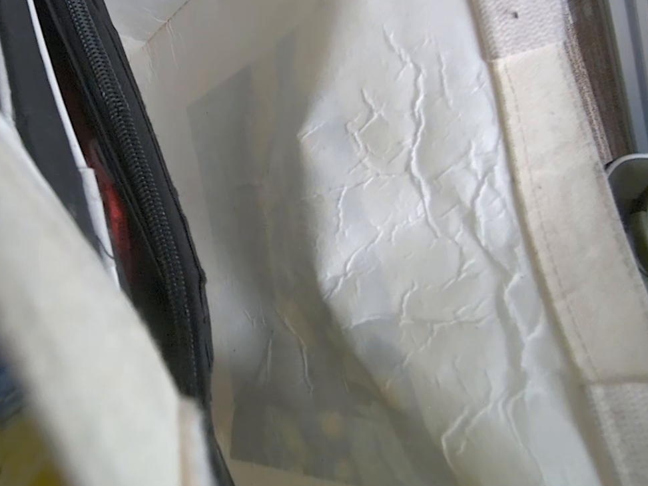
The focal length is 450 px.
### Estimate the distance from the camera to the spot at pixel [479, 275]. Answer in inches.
7.3

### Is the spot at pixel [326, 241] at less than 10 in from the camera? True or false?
true

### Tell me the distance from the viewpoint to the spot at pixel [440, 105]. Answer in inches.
7.6

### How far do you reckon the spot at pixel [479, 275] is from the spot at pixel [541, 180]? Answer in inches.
1.7

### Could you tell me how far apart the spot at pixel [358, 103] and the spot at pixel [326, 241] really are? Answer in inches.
2.3

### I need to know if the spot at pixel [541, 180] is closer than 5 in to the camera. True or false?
false

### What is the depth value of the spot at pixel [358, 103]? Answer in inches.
7.8

